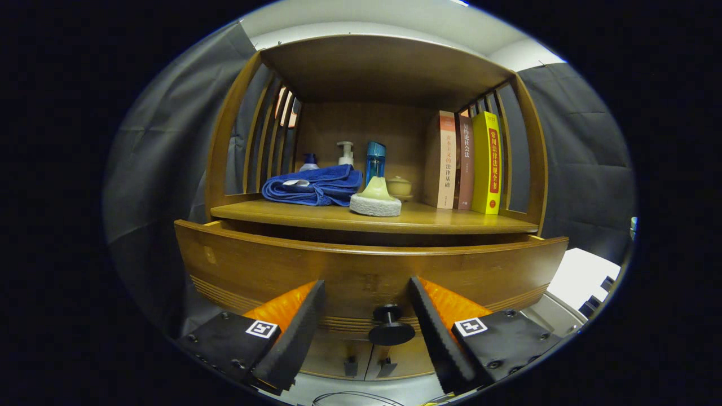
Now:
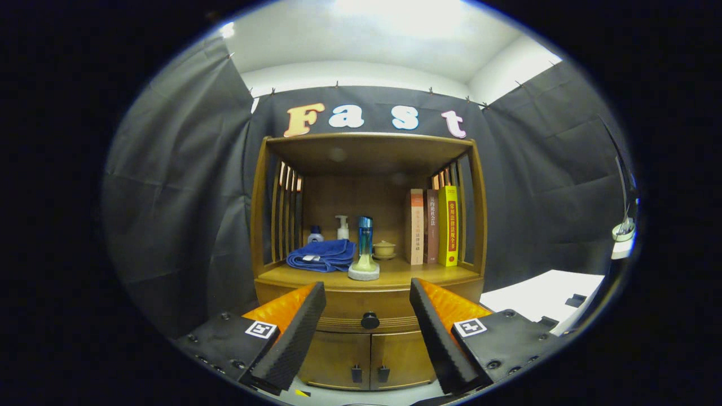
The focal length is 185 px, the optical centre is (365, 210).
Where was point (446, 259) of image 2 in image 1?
[485, 204]
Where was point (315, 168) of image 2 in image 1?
[318, 89]
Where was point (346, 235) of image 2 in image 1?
[350, 164]
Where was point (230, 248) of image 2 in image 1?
hidden
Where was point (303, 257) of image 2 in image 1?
[285, 182]
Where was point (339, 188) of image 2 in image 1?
[346, 114]
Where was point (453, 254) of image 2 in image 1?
[495, 197]
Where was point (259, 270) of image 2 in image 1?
[217, 202]
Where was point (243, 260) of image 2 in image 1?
hidden
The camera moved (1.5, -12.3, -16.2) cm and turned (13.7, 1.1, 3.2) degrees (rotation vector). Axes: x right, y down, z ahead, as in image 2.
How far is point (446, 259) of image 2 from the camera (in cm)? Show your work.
Match in image 1: (485, 204)
Lens distortion: too large to triangulate
Estimated depth ≈ 51.6 cm
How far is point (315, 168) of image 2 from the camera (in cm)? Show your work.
Match in image 1: (318, 89)
Lens distortion: too large to triangulate
Estimated depth ≈ 67.0 cm
